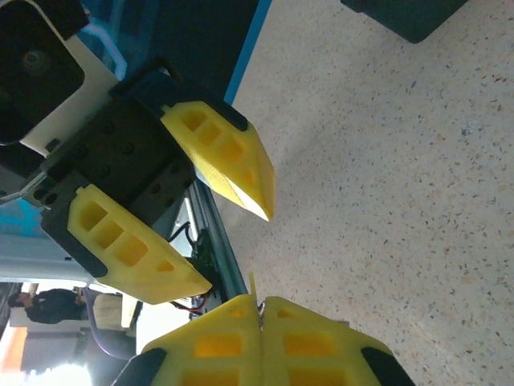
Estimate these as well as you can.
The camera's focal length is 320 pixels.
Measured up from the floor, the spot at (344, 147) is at 0.0 cm.
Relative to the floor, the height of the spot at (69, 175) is 21.2 cm.
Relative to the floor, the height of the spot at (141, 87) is 19.1 cm.
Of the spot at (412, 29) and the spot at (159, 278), the spot at (159, 278) is higher.
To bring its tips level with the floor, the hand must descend 15.0 cm.
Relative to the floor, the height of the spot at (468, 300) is 0.0 cm.
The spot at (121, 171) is 19.1 cm above the floor.
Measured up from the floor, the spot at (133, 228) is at 18.5 cm.
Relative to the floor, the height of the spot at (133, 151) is 18.7 cm.
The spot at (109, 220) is 19.3 cm above the floor.
